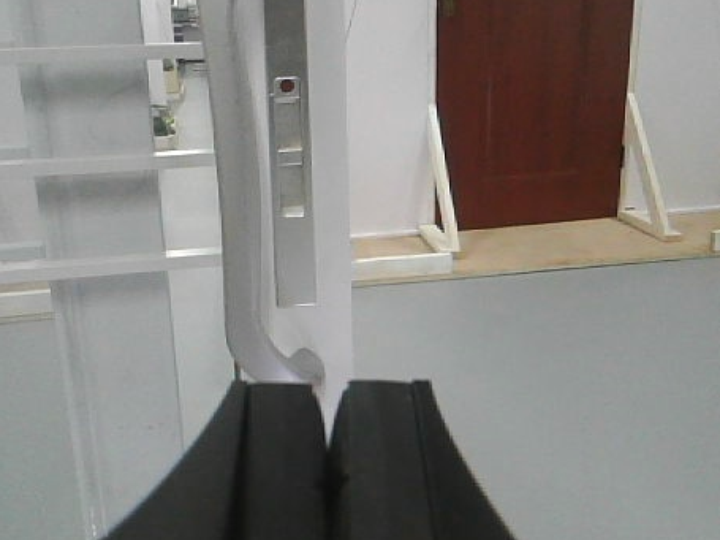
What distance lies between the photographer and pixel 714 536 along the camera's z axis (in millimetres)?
1550

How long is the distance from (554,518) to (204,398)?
3.982 feet

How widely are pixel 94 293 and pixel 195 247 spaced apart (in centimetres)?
7.0

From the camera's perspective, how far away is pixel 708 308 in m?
2.600

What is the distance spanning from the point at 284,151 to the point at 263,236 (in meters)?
0.056

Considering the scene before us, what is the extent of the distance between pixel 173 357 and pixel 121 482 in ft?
0.301

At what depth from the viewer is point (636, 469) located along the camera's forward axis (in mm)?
1763

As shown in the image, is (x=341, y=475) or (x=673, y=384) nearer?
(x=341, y=475)

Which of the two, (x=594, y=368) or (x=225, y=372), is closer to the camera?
(x=225, y=372)

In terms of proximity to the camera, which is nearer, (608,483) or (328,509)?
(328,509)

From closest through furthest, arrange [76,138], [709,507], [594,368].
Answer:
[76,138]
[709,507]
[594,368]

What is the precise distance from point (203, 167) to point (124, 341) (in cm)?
12.6

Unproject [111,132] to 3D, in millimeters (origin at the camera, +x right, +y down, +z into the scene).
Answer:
(-153, -85, 475)

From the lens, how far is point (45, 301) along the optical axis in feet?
1.611

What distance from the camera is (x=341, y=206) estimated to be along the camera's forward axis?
20.01 inches

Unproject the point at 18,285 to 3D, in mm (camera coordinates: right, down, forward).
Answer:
(-214, 10, 486)

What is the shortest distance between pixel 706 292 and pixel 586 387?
879 mm

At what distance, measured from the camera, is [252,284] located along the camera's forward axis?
1.608 ft

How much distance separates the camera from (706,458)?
70.89 inches

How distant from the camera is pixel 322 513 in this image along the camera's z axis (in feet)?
0.285

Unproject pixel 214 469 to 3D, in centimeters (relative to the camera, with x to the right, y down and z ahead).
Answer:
(-1.7, 2.3, 9.1)

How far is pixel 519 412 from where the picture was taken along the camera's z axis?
199.7 centimetres

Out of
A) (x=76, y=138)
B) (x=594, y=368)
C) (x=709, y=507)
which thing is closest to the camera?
(x=76, y=138)
